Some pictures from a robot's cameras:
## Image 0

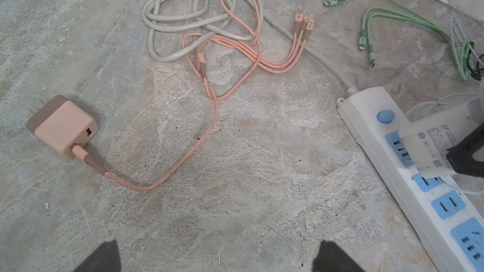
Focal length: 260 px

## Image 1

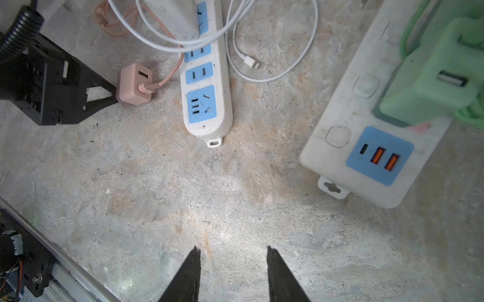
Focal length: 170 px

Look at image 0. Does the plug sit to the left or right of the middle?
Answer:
left
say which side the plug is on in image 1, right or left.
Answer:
left
